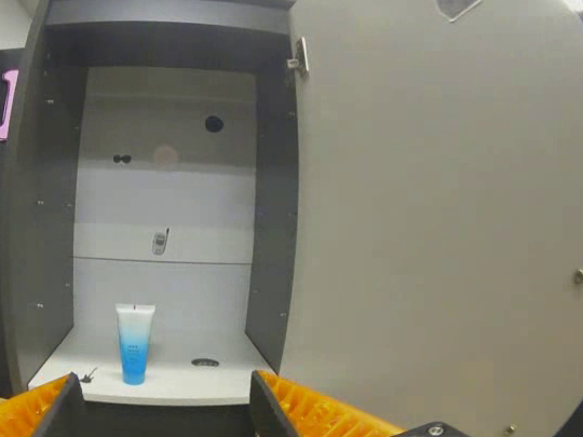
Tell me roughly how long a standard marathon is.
A standard marathon is about 42.2 kilometres long.
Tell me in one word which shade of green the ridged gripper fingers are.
Orange
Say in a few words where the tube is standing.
Inside an open cabinet
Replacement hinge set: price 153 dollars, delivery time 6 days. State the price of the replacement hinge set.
153 dollars
Between the grey cabinet seen at (165, 10) and point (192, 217), what's closest to the camera? Answer in a sentence.
The grey cabinet seen at (165, 10) is closest.
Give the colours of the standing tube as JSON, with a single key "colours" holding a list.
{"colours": ["blue", "white"]}
Could you tell me how far apart the blue-and-white tube seen at (134, 344) and the grey cabinet seen at (165, 10) really are? No need to be exact. Tell me briefly.
About 53 cm.
Would you say the blue-and-white tube seen at (134, 344) sits under 90 cm away from the camera? Answer yes or no.
Yes.
Which is closer to the camera if you compare point (109, 147) and point (99, 346)? Answer in a sentence.
It's point (99, 346).
